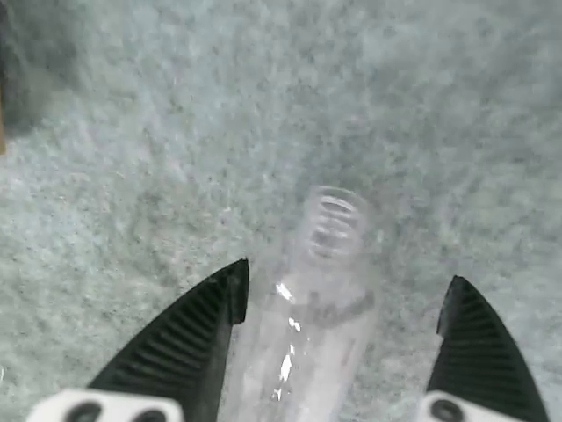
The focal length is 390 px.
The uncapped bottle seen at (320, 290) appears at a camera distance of 15.4 centimeters.
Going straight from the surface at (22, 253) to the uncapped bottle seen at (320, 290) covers 11.9 centimeters.
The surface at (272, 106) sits 12.5 centimeters from the camera.
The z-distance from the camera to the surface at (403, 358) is 16.6 centimeters.
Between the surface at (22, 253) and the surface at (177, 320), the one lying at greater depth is the surface at (22, 253).
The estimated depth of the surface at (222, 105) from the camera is 12.6 centimeters.
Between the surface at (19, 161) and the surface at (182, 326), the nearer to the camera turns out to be the surface at (182, 326).
